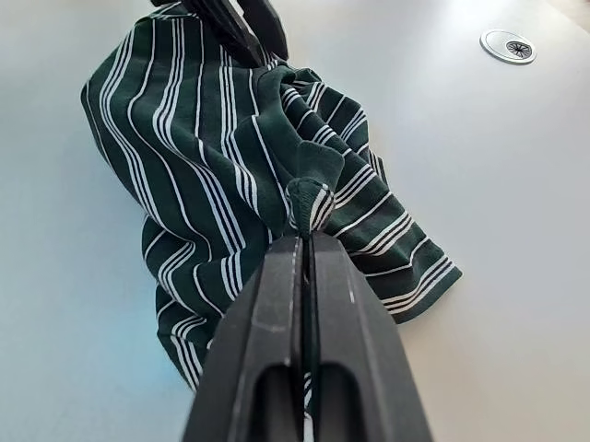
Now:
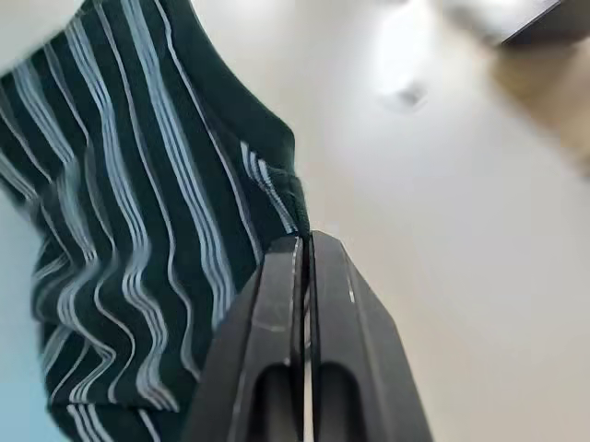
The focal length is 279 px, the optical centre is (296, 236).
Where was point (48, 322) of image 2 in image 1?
[151, 261]
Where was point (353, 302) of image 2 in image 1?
on the gripper
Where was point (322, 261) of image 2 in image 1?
on the gripper
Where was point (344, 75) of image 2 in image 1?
[451, 15]
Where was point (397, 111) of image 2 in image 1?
[517, 57]
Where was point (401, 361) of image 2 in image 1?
on the gripper
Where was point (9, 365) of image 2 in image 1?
[115, 299]
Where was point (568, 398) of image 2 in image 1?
out of view
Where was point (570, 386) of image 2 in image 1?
out of view
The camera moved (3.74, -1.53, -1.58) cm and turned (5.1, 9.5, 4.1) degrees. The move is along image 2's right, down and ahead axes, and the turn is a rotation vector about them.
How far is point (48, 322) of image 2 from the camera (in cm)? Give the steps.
Same point in image 1: (151, 261)
Lens distortion: small
Corrected for the turn = (151, 261) rotated by (-5.1, -9.5, -4.1) degrees = (87, 304)
Disparity in x = 87 - 48 = 39 px
Pixels from centre = 87 - 296 = -209 px
Depth = (focal length * move right - pixels from centre * move ahead) / disparity = (279 * 3.74 - (-209) * (-1.58)) / 39 = (1043.46 - 330.22) / 39 = 713.24 / 39 = 18.3 cm
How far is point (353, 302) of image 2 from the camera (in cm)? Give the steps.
Same point in image 1: it moves with the camera, so can't triangulate
Depth: about 6.3 cm
